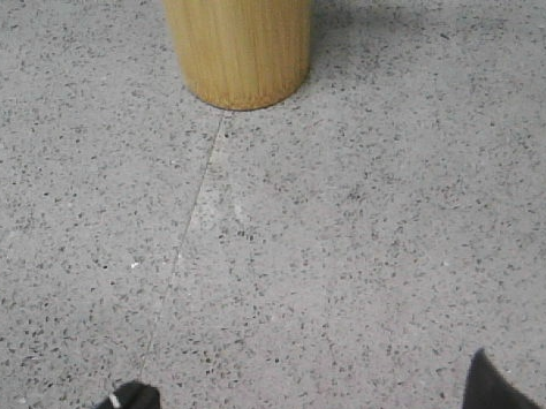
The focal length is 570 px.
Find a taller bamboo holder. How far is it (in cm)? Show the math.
Pixel: (243, 48)
Endpoints: (177, 54), (309, 54)
Size in the image = 309 - 177 = 132 px
Real size ≈ 7.4 cm
Depth = focal length × real size / size in the image = 570 × 7.4 / 132 = 32.0 cm
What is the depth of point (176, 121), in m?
0.333
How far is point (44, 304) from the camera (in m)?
0.280
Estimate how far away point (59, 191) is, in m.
0.311
